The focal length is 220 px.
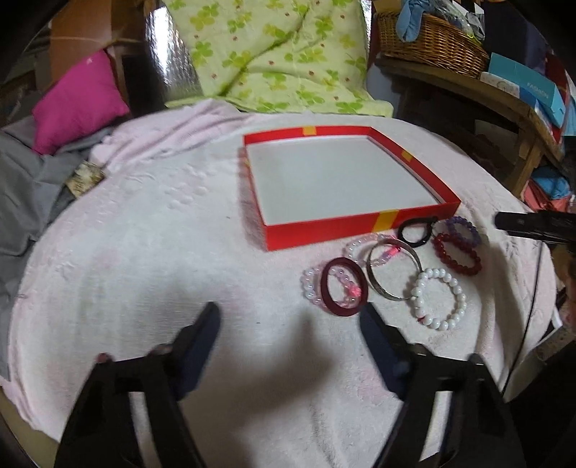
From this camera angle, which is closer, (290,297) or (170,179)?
(290,297)

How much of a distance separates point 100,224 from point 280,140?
36.2 centimetres

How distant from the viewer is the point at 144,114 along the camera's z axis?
71.7 centimetres

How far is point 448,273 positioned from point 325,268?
13.1 centimetres

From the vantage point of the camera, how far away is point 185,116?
45.6 cm

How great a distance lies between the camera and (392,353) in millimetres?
72

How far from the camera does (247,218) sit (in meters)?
0.256

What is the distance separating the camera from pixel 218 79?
2.143 feet

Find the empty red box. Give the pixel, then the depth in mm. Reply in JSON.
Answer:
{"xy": [324, 234], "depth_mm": 215}

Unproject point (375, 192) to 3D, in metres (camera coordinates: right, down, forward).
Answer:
(0.119, -0.075, 0.276)

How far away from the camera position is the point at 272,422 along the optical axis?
12.1 centimetres

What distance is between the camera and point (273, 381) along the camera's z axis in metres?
0.140

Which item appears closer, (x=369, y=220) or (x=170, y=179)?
(x=369, y=220)

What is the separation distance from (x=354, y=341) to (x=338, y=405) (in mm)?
53

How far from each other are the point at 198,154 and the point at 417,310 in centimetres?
45.0

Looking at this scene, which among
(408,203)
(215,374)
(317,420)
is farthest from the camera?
(408,203)

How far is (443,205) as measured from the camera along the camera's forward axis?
0.739ft

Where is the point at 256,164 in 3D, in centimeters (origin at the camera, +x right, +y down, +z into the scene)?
(-5.1, -13.2, 33.3)
